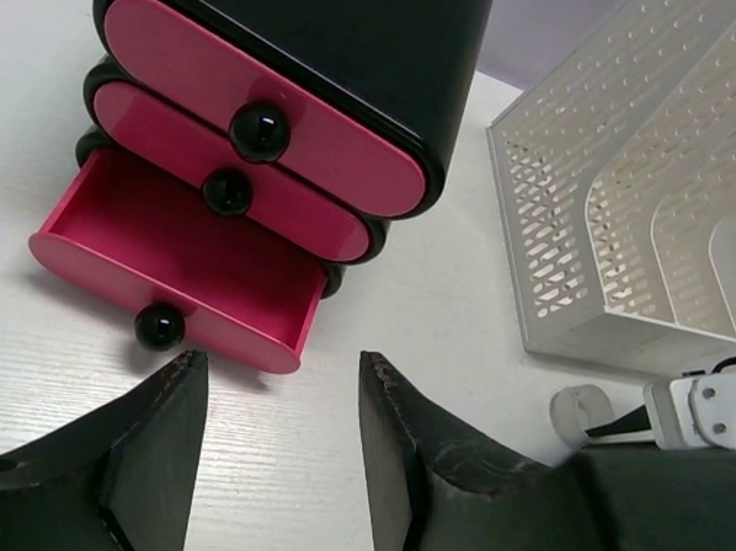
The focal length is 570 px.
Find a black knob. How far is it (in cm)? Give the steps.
Position in the image: (259, 130)
Endpoints: (230, 133), (290, 133)
Apparent size = 290 - 230 = 60 px
True size ~ 2.9 cm
Distance = focal length * true size / apparent size = 570 * 2.9 / 60 = 27.6 cm
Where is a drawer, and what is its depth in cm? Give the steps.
Position in the image: (143, 122)
Endpoints: (85, 89), (367, 258)
Apparent size = sqrt((367 - 85)**2 + (258 - 89)**2) = 329 px
True size ~ 19.1 cm
Distance = focal length * true size / apparent size = 570 * 19.1 / 329 = 33.1 cm
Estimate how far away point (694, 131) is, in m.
0.483
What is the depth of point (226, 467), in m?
0.360
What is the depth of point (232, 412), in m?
0.377
